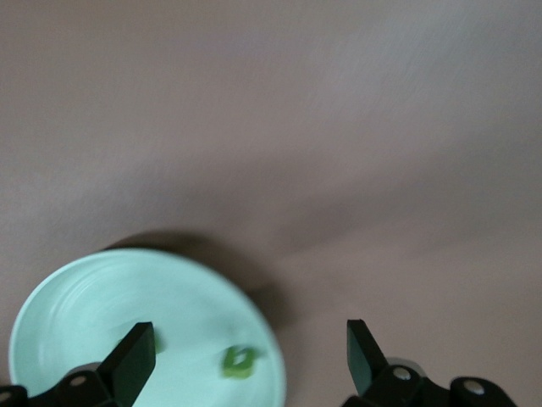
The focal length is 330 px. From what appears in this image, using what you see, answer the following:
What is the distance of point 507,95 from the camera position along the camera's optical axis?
0.241 meters

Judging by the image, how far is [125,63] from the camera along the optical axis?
0.801ft

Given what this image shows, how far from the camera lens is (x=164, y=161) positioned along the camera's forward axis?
26.2 cm

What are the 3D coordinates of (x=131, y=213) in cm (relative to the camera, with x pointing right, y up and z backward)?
(-11.9, -0.7, -27.4)

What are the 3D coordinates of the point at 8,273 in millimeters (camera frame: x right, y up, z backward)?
(-238, -61, -291)

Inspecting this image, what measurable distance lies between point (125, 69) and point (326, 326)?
0.876 feet

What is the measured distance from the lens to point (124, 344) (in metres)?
0.124

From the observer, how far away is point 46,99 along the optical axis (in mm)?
254

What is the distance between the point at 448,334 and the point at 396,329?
46mm

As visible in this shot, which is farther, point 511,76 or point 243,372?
point 243,372

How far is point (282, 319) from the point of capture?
0.291 meters

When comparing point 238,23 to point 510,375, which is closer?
point 238,23

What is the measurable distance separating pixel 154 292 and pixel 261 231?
0.108m

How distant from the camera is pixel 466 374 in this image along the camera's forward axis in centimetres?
29.7

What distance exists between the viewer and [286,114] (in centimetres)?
25.0

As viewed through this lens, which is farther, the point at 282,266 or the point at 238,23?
the point at 282,266

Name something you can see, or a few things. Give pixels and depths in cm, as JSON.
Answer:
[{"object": "plate", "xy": [102, 305], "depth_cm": 28.9}, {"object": "green letter", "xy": [240, 363], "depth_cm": 28.7}]

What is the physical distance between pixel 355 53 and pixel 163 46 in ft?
0.461
